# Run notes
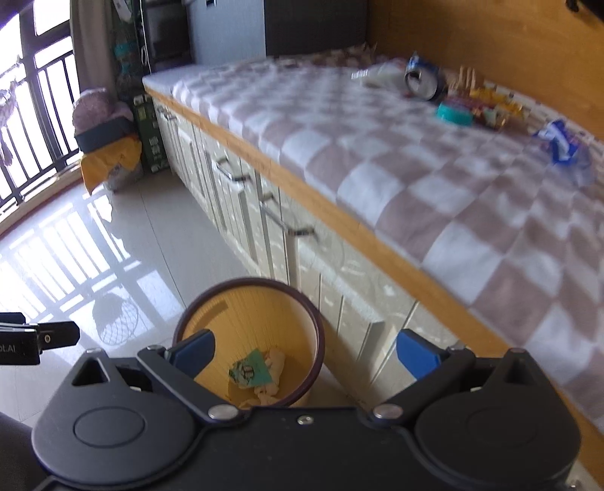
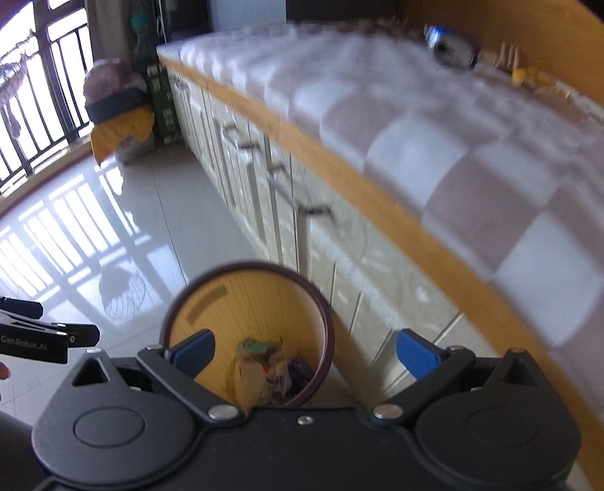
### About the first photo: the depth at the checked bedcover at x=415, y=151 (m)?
0.216m, roughly.

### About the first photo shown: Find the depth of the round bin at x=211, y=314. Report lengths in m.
Around 0.491m.

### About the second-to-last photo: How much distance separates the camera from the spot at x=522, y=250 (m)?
Approximately 0.137m.

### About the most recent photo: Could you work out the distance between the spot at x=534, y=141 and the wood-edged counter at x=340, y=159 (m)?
Best guess: 0.132m.

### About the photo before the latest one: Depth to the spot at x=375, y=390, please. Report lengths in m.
Approximately 0.419m.

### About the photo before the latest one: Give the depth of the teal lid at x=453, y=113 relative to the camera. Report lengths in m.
Roughly 0.289m.

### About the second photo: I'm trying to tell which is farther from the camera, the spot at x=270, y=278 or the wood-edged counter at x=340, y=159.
The spot at x=270, y=278 is further away.

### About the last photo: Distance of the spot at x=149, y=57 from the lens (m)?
Roughly 1.077m from the viewpoint.

